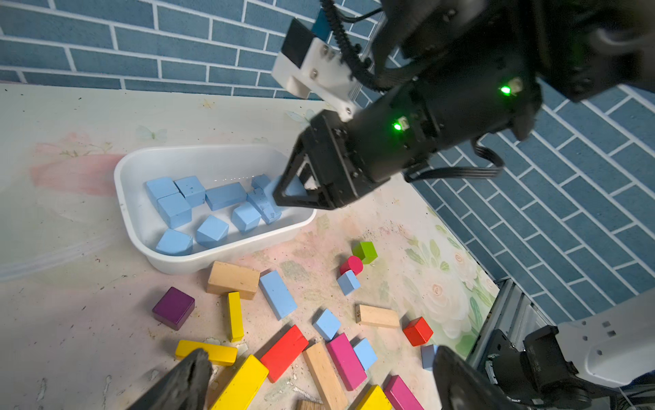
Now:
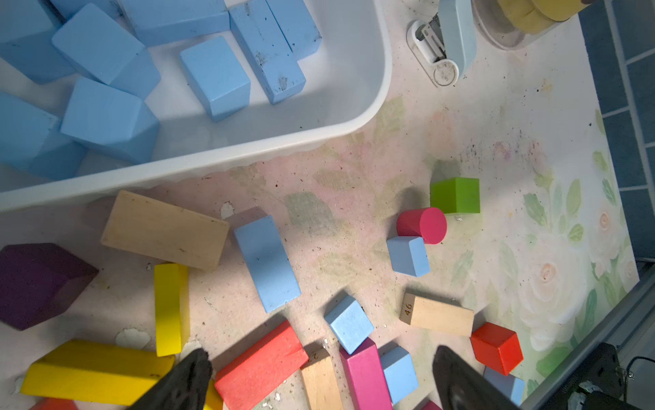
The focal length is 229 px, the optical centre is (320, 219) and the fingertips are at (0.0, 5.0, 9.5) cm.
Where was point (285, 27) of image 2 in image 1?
[269, 198]
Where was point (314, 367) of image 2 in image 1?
[312, 348]
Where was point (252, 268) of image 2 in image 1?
[270, 296]
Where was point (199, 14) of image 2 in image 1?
[236, 196]
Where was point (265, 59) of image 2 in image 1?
[264, 207]
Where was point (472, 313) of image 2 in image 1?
[396, 313]
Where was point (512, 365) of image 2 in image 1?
[428, 337]
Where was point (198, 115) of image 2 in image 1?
[237, 232]
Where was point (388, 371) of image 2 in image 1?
[356, 348]
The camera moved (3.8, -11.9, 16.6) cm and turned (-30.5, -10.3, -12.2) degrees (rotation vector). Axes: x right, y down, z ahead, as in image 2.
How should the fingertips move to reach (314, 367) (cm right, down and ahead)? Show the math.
Same point in image 1: (312, 348)
Lens distortion: small
Without the rotation = (312, 348) rotated by (30.5, 10.3, 12.2) degrees = (341, 216)
Parallax in y = 216 - 367 = -151 px
Pixels from centre = 216 - 219 = -3 px
Depth = (focal length × move down - pixels from centre × move ahead) / parallax = (229 × (-11.9) - (-3) × 16.6) / (-151) = (-2725.1 - (-49.8)) / (-151) = -2675.3 / (-151) = 17.7 cm
Right of the camera ≈ -0.4 cm
Down from the camera ≈ 10.7 cm
Offset = (right, down, depth) - fingertips = (-0.4, 10.7, 17.7) - (0.0, 5.0, 9.5) = (-0.4, 5.7, 8.2) cm
Is that point where the fingertips would close? no
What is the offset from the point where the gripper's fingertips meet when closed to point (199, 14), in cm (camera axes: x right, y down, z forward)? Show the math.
Same point in image 1: (236, 196)
Lens distortion: small
Without the rotation = (236, 196) rotated by (30.5, 10.3, 12.2) degrees = (289, 39)
Parallax in x = 289 - 199 = 90 px
Pixels from centre = 289 - 320 = -31 px
Depth = (focal length × move right - pixels from centre × move ahead) / parallax = (229 × 3.8 - (-31) × 16.6) / 90 = (870.2 - (-514.6)) / 90 = 1384.8 / 90 = 15.4 cm
Right of the camera ≈ -8.1 cm
Down from the camera ≈ -12.9 cm
Offset = (right, down, depth) - fingertips = (-8.1, -12.9, 15.4) - (0.0, 5.0, 9.5) = (-8.1, -17.9, 5.9) cm
Is that point where the fingertips would close? no
